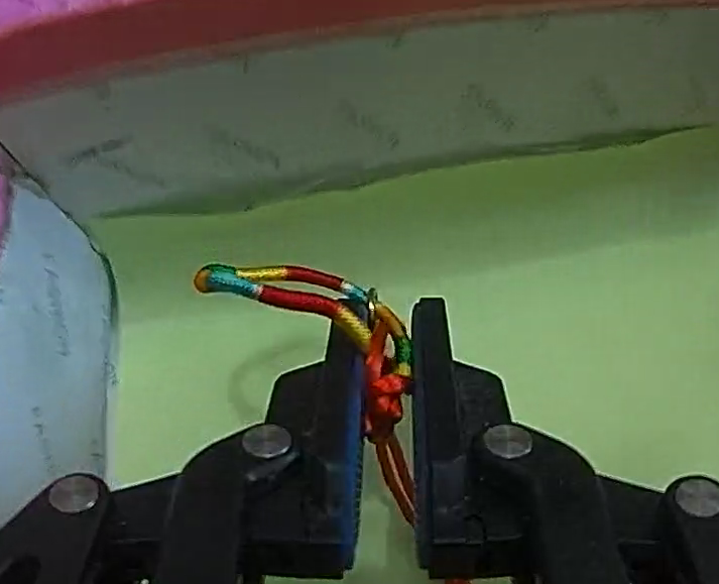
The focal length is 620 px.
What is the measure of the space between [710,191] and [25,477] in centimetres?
17.8

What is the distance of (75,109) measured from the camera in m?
0.10

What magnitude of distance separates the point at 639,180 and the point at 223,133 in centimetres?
10.5

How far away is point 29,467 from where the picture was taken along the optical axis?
0.10 meters

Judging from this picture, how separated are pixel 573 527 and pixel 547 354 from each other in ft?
0.27

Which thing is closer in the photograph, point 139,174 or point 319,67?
point 319,67

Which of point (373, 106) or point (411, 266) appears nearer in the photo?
point (373, 106)

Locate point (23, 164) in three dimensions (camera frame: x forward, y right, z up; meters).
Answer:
(0.111, -0.069, 0.023)

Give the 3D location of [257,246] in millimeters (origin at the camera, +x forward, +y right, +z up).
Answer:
(145, -24, 10)

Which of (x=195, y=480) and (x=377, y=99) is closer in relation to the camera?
(x=195, y=480)

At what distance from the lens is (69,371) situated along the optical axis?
0.413 ft

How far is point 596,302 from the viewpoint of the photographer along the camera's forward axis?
146 millimetres

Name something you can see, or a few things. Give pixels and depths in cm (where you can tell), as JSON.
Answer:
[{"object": "multicolored braided cord bracelet", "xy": [285, 283]}, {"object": "open box", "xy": [496, 122], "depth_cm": 12.6}]

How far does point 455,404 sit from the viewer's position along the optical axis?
0.09 m

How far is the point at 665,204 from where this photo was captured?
150mm

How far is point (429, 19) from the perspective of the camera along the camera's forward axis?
0.09 metres

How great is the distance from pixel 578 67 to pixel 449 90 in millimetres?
27

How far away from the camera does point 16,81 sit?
0.09m
